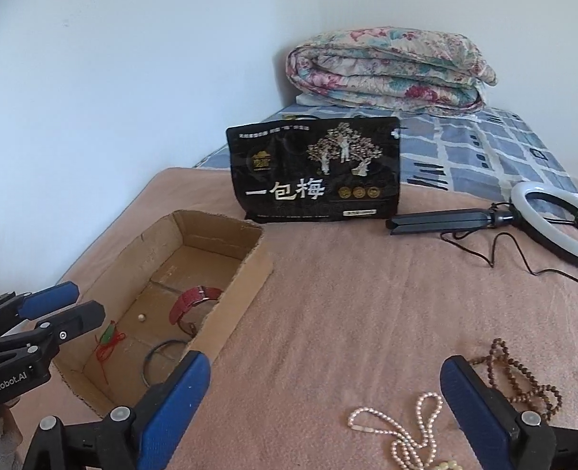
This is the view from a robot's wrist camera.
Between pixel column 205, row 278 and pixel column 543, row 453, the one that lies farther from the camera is pixel column 205, row 278.
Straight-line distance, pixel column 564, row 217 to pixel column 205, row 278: 634 mm.
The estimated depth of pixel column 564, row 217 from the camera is 371 mm.
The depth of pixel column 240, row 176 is 412 mm.
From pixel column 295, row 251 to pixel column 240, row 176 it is 134 mm.
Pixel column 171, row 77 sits 599 mm from the camera.
